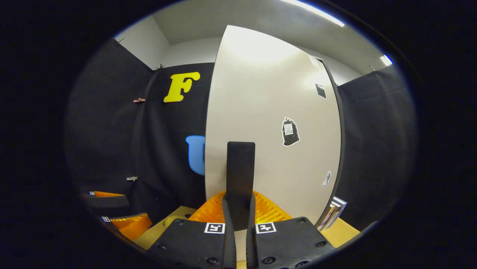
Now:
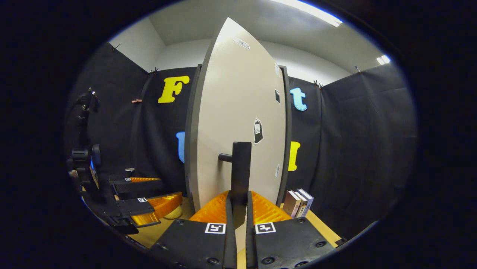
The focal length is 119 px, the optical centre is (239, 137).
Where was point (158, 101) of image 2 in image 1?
[164, 100]
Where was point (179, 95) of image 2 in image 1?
[188, 92]
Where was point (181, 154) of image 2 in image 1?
[193, 161]
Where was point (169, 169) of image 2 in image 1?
[178, 179]
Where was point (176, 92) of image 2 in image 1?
[185, 90]
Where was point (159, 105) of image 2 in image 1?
[165, 104]
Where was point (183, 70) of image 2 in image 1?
[192, 66]
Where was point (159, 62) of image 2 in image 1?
[164, 59]
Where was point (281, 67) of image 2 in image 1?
[319, 59]
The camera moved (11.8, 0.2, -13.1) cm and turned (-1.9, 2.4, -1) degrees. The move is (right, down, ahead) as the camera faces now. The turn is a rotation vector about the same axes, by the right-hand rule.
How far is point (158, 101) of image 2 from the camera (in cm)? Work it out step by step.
Match in image 1: (164, 100)
Lens distortion: too large to triangulate
Depth: about 87.6 cm
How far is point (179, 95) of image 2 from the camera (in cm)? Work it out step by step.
Match in image 1: (188, 92)
Lens distortion: too large to triangulate
Depth: about 89.8 cm
